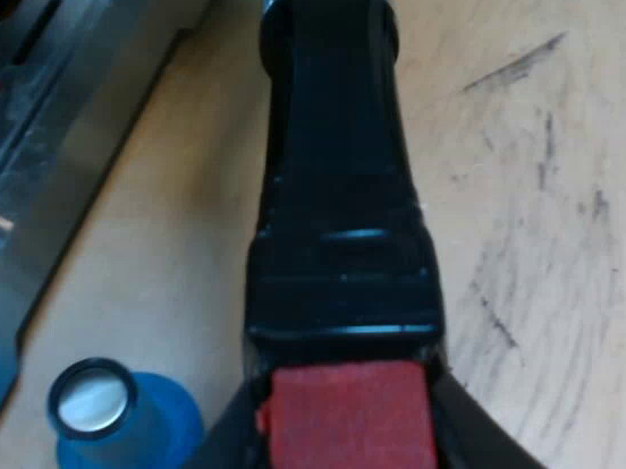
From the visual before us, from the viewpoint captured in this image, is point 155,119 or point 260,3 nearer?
point 155,119

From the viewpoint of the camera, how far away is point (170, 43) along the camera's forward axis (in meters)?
0.31

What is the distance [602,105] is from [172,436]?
0.25 metres

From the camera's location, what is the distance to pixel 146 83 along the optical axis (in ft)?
0.99

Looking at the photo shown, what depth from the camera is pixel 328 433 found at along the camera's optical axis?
3.34 inches

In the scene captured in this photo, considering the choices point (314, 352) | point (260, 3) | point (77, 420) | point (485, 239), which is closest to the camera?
point (314, 352)

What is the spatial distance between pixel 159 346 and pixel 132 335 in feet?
0.04

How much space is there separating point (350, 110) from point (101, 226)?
0.634 feet

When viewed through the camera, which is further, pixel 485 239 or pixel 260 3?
pixel 260 3

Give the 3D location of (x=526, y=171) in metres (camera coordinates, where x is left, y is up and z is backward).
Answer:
(-0.097, 0.028, -0.314)

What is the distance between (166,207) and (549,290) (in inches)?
6.50

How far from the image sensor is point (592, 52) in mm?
351

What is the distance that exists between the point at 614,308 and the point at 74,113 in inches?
8.90

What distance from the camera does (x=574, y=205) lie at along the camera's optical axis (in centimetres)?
30.7

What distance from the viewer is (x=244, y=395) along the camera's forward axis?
0.331ft

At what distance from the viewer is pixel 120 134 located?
0.28m

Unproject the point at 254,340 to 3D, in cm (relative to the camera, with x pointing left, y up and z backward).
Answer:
(0.8, -1.4, -9.1)

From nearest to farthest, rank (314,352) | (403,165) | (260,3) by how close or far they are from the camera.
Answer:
1. (314,352)
2. (403,165)
3. (260,3)

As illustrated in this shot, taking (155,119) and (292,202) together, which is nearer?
(292,202)

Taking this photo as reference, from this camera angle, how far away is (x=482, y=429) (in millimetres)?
90

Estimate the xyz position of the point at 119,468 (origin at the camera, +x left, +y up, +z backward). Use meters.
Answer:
(0.061, -0.074, -0.217)

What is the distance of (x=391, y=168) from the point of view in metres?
0.11

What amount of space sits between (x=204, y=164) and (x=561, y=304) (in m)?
0.16
